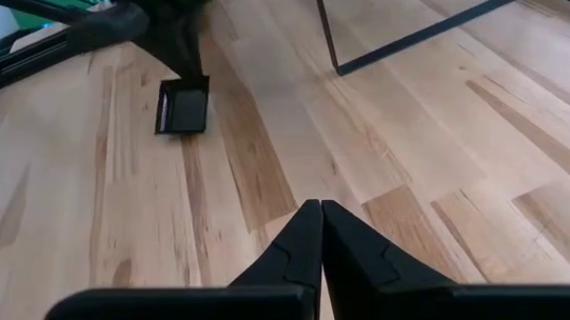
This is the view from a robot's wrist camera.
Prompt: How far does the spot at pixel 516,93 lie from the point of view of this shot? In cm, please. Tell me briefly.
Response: Looks like 27.8 centimeters.

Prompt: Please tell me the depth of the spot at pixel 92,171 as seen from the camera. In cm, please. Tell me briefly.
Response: The camera is 37.5 centimeters from the spot at pixel 92,171.

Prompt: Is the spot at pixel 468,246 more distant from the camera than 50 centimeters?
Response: no

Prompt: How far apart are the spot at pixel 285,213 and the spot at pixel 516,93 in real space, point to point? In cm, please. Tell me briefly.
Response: Roughly 21.6 centimeters in a straight line.

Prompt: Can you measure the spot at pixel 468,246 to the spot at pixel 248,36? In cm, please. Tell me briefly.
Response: It comes to 36.4 centimeters.

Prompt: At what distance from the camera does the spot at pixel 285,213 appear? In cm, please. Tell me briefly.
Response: Estimated at 27.4 centimeters.

